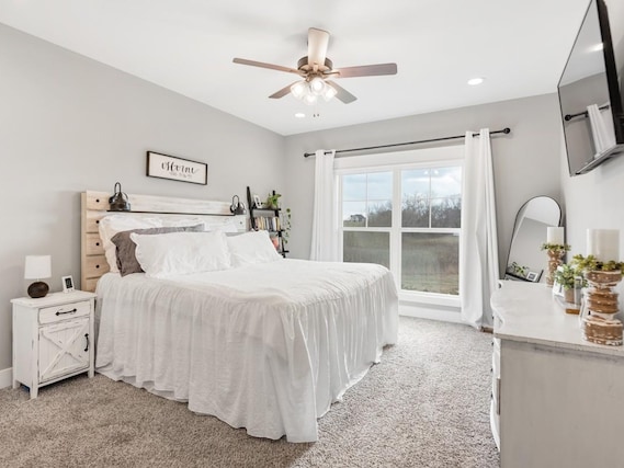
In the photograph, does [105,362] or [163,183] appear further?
[163,183]

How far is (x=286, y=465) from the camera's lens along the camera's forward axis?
1.67m

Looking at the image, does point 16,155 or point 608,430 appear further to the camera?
point 16,155

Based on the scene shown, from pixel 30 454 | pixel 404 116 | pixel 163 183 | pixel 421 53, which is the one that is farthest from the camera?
pixel 404 116

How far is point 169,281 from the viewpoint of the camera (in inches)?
95.2

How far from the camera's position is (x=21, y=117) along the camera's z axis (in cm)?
247

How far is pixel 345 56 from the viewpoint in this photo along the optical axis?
287cm

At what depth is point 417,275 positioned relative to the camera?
4557 millimetres

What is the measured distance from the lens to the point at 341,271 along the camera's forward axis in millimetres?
2935

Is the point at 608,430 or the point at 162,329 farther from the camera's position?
the point at 162,329

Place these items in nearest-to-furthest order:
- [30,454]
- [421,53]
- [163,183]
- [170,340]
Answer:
[30,454], [170,340], [421,53], [163,183]

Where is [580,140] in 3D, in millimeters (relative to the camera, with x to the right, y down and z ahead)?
(1595, -554, 1980)

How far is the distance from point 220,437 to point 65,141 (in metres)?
2.62

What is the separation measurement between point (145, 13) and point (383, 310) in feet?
9.97

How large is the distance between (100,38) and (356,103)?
2.62m

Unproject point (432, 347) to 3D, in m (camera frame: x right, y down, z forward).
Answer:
(1.20, 1.14, 3.31)

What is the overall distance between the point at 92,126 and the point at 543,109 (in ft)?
15.1

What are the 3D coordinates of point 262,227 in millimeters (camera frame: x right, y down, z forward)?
(-702, -93, 4664)

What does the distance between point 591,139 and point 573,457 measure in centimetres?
153

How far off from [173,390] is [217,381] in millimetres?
465

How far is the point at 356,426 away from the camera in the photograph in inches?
79.3

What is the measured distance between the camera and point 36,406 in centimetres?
216

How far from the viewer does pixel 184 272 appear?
274cm
